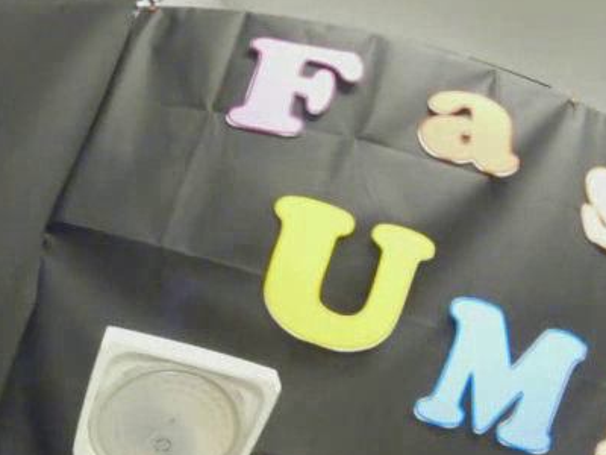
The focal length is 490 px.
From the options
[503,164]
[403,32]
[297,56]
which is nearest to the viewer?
[503,164]

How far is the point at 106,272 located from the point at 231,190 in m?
0.39

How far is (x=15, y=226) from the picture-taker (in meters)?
1.00

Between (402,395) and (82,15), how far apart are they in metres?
1.37

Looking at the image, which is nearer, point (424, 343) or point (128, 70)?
point (424, 343)

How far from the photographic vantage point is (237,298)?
3.629 ft

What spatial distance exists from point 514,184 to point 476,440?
2.336ft

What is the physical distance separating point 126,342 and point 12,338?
2.212 feet

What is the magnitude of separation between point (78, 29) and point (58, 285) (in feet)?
2.67

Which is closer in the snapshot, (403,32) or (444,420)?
(444,420)

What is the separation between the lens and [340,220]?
1151 millimetres

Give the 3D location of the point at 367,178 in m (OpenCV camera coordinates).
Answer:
(0.163, -0.143, 1.200)

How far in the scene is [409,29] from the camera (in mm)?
3013

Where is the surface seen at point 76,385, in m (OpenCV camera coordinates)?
(-0.550, 0.431, 1.026)

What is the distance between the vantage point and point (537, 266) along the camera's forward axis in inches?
44.05

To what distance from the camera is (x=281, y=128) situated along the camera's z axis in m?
1.26

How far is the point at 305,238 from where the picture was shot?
1139 mm

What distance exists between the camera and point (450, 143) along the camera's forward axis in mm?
1225

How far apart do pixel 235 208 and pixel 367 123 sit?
17.13 inches

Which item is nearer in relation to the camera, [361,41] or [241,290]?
[241,290]

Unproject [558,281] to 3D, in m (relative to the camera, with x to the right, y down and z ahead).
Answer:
(0.657, 0.100, 1.106)

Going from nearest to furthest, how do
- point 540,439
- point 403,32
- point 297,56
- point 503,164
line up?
1. point 540,439
2. point 503,164
3. point 297,56
4. point 403,32

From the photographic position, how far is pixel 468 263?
44.31 inches
